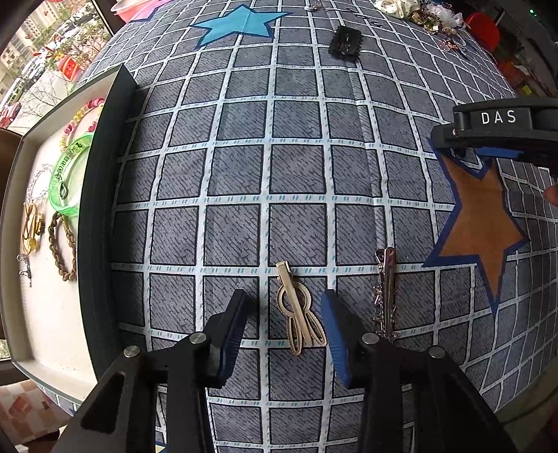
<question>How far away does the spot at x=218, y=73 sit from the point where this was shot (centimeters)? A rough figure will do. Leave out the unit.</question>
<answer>17</answer>
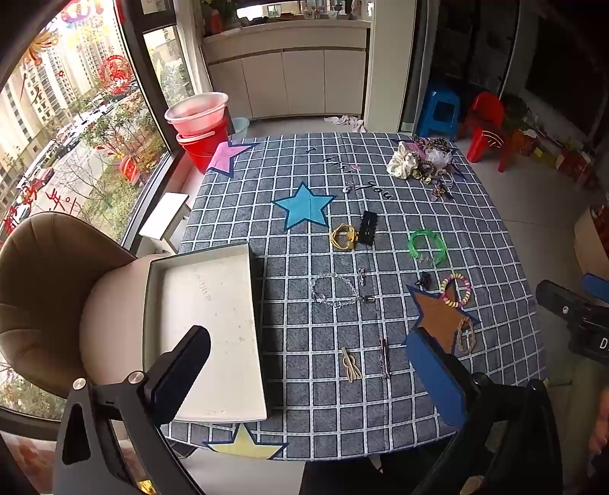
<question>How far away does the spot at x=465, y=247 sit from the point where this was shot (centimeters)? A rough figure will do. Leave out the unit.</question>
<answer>41</answer>
